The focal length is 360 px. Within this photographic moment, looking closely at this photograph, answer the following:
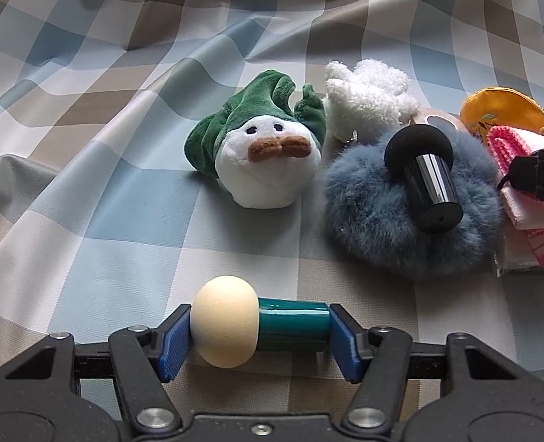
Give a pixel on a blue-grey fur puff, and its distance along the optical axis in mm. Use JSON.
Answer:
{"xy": [375, 213], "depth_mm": 166}

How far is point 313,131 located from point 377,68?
11.8 centimetres

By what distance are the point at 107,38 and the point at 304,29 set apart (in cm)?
24.7

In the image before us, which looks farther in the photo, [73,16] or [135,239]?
[73,16]

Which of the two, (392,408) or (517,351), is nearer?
(392,408)

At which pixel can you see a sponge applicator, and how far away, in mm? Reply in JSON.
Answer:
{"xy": [259, 328], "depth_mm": 127}

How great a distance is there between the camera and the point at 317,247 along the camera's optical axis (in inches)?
7.52

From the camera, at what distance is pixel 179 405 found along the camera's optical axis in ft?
0.45

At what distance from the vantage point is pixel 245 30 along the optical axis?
35.9cm

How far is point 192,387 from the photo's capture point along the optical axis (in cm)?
14.3

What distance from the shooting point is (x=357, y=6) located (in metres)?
0.35

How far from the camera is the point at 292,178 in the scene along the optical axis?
181mm

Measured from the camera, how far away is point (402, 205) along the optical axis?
0.16 m

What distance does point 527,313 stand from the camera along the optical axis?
16.7cm

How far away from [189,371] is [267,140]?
110 millimetres

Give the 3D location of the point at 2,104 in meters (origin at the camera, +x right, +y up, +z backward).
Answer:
(-0.252, 0.112, -0.254)

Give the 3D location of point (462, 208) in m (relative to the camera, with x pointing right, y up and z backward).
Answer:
(0.087, 0.006, -0.148)

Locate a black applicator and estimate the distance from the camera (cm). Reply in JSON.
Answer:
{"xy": [427, 179], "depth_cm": 15.5}

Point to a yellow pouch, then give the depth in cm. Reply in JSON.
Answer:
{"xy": [500, 110], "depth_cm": 20.9}

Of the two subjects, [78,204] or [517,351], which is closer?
[517,351]

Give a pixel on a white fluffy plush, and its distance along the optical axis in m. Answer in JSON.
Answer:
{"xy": [365, 100], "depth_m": 0.217}

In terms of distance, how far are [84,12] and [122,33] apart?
0.07 m

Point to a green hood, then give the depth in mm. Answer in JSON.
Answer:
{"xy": [252, 104], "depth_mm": 184}
